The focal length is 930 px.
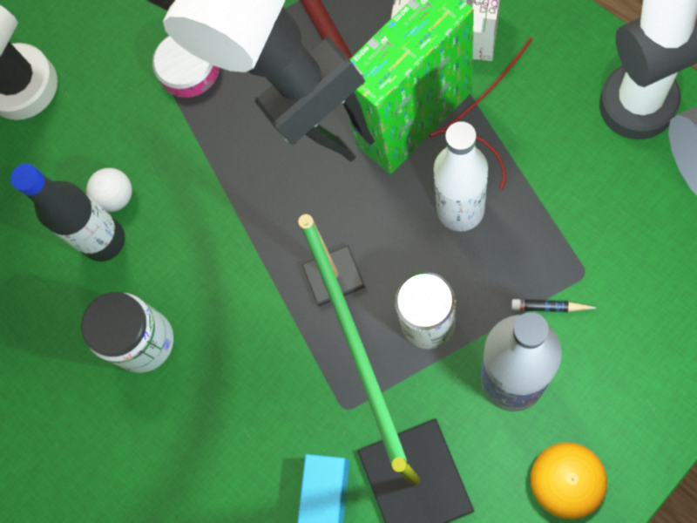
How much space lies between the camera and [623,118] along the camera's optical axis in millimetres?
1147

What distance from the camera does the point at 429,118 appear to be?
1.16 m

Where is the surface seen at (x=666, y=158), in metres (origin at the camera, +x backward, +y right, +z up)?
(-1.163, 0.398, 0.129)

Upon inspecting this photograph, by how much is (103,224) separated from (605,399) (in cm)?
63.9

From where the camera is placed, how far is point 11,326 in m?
1.20

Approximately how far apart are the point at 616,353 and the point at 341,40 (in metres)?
0.53

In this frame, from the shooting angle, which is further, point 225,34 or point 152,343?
point 152,343

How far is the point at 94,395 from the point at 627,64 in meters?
0.75

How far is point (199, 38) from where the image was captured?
73.1 cm

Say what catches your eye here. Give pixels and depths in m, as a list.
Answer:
- bottle (460, 179): 1.017 m
- box (414, 76): 1.025 m
- ball (110, 189): 1.181 m

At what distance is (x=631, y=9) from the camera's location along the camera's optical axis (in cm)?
215.3

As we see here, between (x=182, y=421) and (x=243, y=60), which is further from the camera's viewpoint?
(x=182, y=421)

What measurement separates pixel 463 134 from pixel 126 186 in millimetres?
470

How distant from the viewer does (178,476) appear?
1.13 m

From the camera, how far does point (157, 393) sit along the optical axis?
1.16 meters

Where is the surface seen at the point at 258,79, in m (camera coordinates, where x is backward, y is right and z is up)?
(-1.258, -0.122, 0.245)

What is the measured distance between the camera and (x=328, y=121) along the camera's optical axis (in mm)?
1229

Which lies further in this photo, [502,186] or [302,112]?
[502,186]
